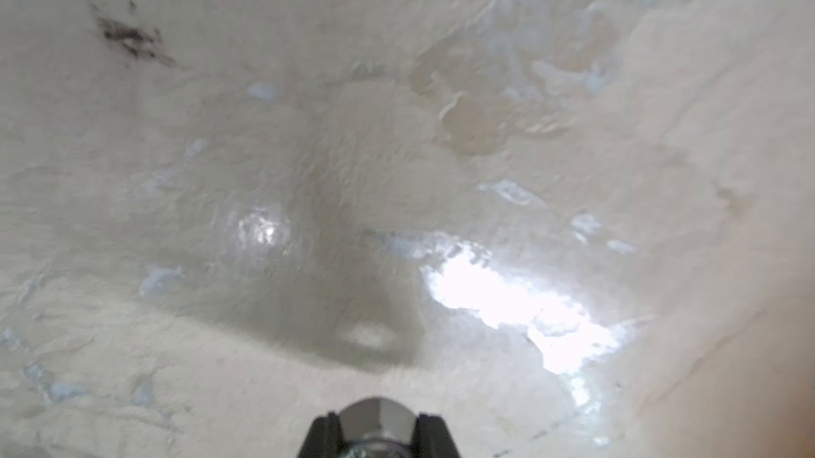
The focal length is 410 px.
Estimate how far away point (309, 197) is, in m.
0.088
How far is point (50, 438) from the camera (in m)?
0.116
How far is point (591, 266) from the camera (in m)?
0.094
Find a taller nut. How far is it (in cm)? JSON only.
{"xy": [377, 422], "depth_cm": 8.7}
